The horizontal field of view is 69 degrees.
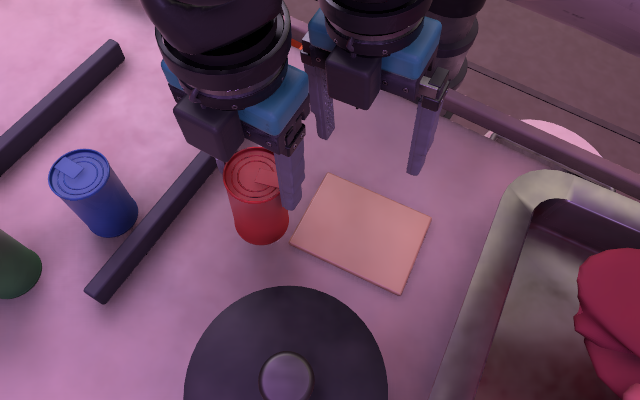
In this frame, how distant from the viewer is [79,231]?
49.0 cm

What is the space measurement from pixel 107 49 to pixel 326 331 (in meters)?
0.45

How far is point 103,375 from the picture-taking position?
0.43 m

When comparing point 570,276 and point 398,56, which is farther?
point 570,276

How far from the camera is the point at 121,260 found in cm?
44.7

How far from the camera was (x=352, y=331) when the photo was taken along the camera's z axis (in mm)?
334

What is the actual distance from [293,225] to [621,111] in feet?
5.56

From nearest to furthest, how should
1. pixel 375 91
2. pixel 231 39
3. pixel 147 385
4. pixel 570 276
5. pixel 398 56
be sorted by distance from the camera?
1. pixel 231 39
2. pixel 398 56
3. pixel 375 91
4. pixel 147 385
5. pixel 570 276

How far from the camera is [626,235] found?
18.18 inches

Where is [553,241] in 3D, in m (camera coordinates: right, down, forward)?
(0.256, 0.045, 0.507)

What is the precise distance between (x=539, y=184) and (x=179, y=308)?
382mm

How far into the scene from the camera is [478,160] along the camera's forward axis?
1.827ft

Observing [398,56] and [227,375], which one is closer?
[398,56]

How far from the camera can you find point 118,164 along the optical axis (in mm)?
530

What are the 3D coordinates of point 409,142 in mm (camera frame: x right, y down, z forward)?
(109, -70, 564)

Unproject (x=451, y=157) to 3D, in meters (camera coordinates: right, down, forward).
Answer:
(0.158, -0.051, 0.557)

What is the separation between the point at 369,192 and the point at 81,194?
29.1 centimetres

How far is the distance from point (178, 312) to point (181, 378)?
6.2 centimetres

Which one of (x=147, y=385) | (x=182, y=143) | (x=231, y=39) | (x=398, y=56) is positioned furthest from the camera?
(x=182, y=143)

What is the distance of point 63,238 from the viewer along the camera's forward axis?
486mm

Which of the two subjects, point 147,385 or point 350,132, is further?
point 350,132

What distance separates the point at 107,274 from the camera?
0.44 metres

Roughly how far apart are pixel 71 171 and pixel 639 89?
79.09 inches
